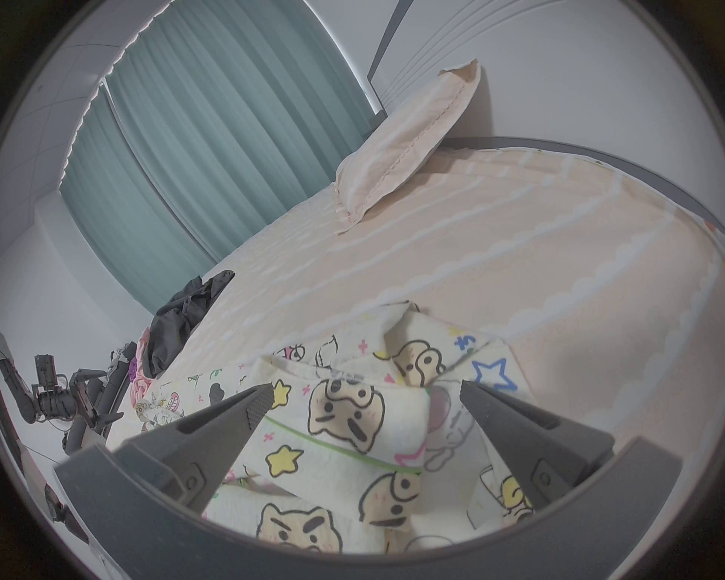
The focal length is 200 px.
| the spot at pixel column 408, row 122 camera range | 30 centimeters. |
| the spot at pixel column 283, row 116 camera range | 100 centimeters. |
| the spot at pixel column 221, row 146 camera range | 102 centimeters. |
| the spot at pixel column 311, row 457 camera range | 9 centimeters. |
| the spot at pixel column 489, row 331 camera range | 11 centimeters. |
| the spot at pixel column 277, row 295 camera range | 29 centimeters. |
